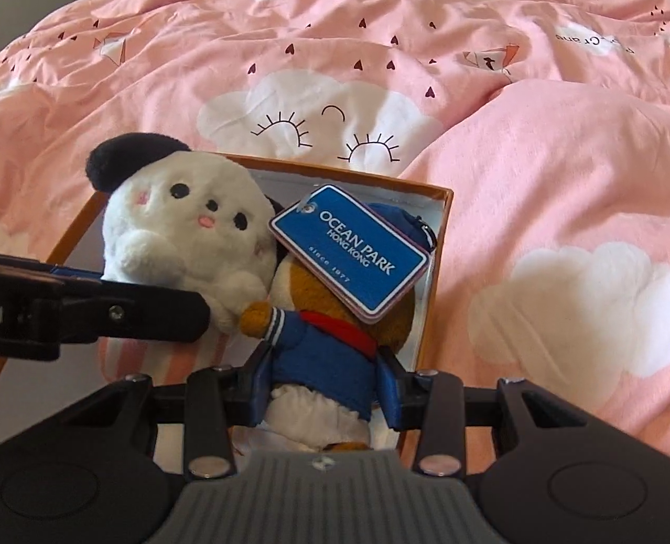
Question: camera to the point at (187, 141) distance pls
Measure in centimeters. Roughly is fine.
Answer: about 35 cm

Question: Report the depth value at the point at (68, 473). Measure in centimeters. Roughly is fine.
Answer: about 5 cm

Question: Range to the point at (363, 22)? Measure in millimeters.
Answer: about 451 mm

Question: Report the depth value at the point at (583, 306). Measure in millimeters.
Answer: about 205 mm

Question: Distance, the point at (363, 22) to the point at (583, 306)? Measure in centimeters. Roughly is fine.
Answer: about 44 cm

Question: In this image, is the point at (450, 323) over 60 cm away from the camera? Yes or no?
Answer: no

